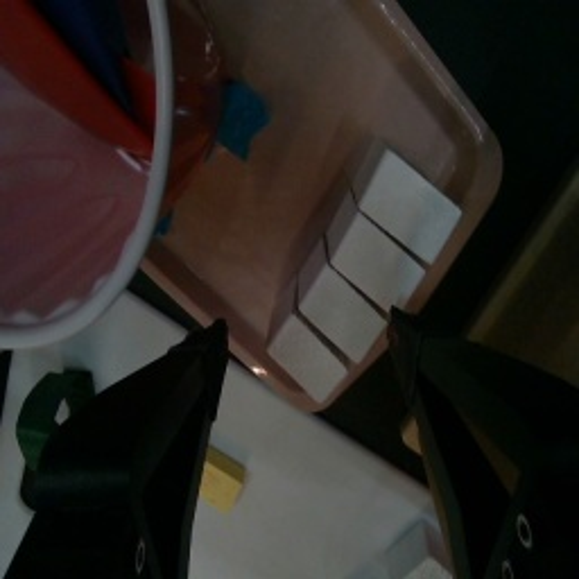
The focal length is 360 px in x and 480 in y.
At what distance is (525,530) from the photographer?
0.074m

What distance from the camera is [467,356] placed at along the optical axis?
0.100 m

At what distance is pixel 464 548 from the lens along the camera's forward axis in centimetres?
9.9

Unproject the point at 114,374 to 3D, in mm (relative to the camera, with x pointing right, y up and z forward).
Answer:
(-126, -45, 255)

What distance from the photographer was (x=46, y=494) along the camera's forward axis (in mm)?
70

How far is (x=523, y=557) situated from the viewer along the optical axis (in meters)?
0.075

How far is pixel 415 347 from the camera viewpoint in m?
0.121

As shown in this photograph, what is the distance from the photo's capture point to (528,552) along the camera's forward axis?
7.4 cm

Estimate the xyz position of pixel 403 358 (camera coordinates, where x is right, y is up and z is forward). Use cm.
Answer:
(4.3, -1.9, 13.2)

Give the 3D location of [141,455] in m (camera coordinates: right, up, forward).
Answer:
(-0.031, -0.026, 0.074)

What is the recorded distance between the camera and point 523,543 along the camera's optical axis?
75mm

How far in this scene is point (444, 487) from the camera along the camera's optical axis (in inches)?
4.23
